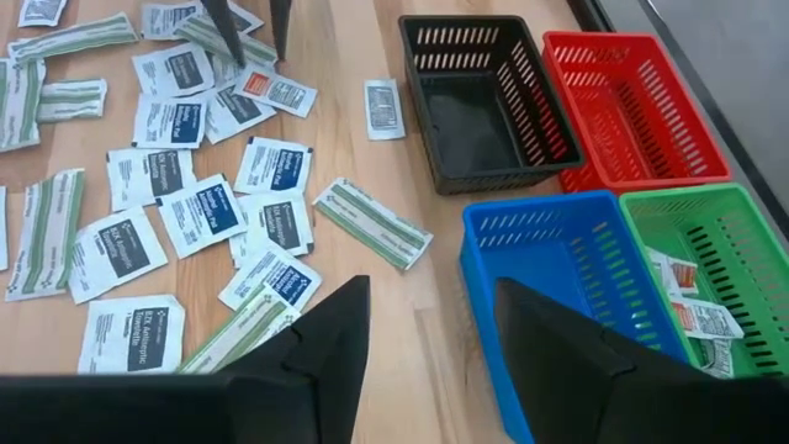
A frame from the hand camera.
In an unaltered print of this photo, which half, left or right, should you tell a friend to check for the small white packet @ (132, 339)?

left

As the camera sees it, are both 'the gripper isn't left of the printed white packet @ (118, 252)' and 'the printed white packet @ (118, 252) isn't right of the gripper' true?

yes

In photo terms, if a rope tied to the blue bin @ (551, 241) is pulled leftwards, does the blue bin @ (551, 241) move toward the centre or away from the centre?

toward the centre

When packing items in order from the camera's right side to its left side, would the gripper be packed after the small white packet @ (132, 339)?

no

